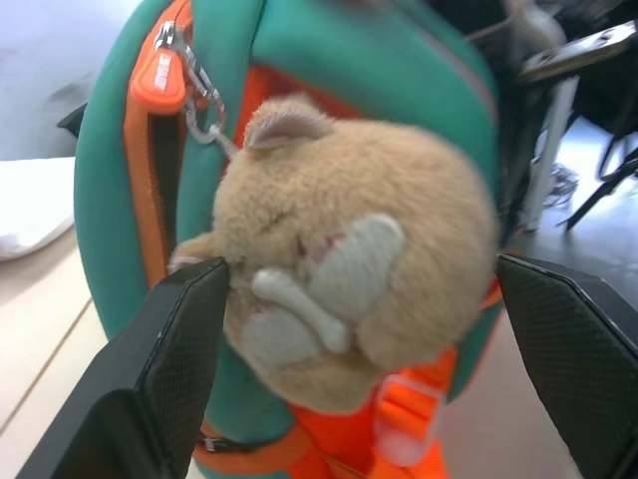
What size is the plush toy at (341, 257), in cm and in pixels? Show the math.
Actual span ≈ 7.8 cm
Endpoints: (268, 385), (416, 128)
Span in the image = sqrt((416 - 268)^2 + (385 - 128)^2) = 297 px
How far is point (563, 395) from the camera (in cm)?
7.6
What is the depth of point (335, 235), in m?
0.09
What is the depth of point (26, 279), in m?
0.45
